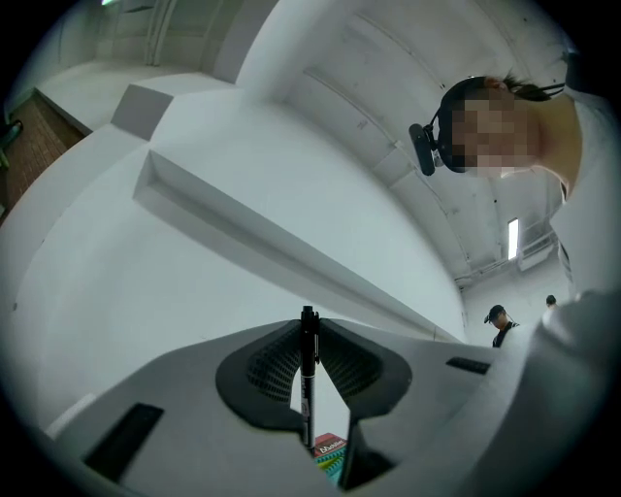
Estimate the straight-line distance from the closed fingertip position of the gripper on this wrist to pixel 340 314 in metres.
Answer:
0.690

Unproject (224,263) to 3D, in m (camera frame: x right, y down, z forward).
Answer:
(-0.327, 0.058, 0.522)

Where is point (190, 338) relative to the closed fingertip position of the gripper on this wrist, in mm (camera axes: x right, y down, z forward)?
(-391, 237, 244)

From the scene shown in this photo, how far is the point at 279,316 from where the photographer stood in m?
0.555

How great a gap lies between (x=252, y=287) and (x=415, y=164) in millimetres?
2188

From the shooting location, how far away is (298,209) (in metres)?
0.637

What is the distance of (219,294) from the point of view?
1.538ft

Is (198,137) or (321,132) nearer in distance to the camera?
(198,137)

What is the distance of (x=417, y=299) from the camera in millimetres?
973

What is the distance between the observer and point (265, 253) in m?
0.637

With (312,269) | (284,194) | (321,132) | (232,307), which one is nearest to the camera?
(232,307)

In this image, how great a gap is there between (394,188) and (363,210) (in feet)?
4.293

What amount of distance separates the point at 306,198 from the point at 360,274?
0.458 metres

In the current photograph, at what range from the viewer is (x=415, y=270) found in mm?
1183

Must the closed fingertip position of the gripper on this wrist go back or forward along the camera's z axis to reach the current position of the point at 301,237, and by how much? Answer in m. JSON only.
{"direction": "forward", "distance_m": 0.467}

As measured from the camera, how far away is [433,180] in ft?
5.472

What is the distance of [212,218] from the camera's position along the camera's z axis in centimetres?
56.1

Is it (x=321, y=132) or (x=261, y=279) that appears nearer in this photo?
(x=261, y=279)

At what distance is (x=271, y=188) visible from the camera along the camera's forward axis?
0.600 m

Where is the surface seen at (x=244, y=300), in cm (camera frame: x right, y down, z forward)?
(-24.4, 19.4, 50.8)

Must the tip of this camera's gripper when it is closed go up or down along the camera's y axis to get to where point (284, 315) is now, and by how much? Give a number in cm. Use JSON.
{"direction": "down", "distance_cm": 22.3}

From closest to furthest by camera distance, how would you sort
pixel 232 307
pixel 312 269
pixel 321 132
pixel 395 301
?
pixel 232 307
pixel 312 269
pixel 395 301
pixel 321 132

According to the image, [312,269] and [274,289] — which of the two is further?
[312,269]

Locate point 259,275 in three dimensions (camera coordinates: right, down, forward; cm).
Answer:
(-20.4, 10.9, 58.2)

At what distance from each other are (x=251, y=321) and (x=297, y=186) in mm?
641

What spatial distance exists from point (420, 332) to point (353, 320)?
102.7 centimetres

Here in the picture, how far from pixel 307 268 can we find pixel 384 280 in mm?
466
